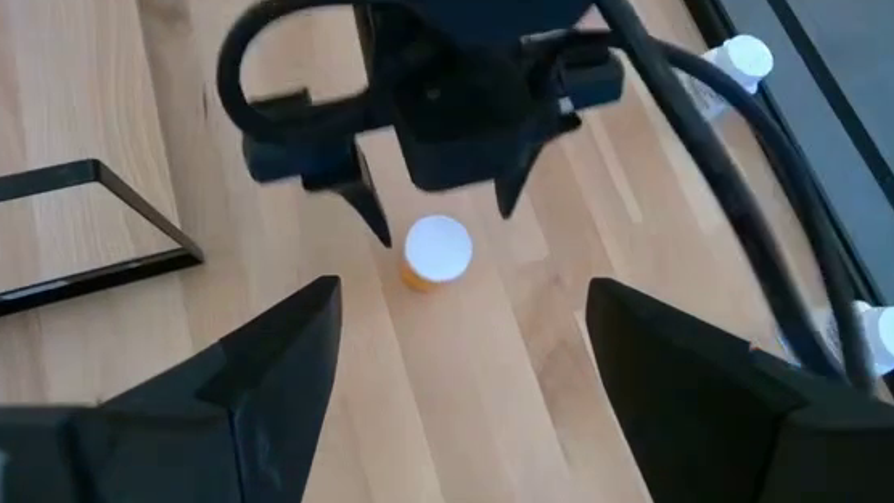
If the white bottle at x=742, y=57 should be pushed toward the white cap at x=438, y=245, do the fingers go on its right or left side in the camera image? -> right
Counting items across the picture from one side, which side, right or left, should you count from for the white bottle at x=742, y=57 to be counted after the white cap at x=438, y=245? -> left
